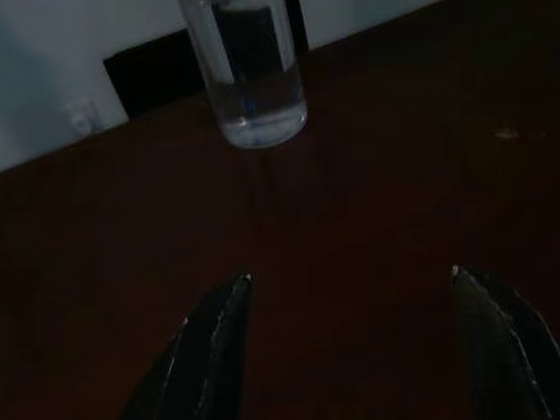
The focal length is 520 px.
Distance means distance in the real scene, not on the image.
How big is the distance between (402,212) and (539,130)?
12.5 cm

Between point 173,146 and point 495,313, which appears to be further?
point 173,146

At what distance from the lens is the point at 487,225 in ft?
0.98

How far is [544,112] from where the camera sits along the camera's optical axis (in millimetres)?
374

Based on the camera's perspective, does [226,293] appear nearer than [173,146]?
Yes

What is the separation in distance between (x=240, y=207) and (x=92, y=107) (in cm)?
99.9

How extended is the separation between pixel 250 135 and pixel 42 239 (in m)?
0.17

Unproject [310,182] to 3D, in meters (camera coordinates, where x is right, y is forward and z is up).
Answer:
(0.023, 0.374, 0.020)

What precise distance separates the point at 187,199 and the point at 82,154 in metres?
0.15

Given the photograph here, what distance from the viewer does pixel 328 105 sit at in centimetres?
45.5

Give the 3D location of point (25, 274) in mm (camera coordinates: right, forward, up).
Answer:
(-172, 361, -44)

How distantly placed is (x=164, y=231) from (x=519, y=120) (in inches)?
10.63

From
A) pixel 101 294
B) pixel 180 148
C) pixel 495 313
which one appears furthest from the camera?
pixel 180 148

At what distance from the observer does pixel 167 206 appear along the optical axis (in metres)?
0.39

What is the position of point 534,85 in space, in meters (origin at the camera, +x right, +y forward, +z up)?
(0.205, 0.406, 0.101)

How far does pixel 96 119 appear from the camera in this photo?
1264mm

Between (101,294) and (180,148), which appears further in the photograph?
(180,148)

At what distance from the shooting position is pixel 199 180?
40.7cm

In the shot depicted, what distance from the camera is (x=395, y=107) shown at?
1.404ft

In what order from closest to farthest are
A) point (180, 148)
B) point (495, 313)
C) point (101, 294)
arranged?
point (495, 313)
point (101, 294)
point (180, 148)

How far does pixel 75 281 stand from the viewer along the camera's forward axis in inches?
13.54

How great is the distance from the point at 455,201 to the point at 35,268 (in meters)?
0.29

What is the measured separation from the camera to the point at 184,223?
0.37 meters
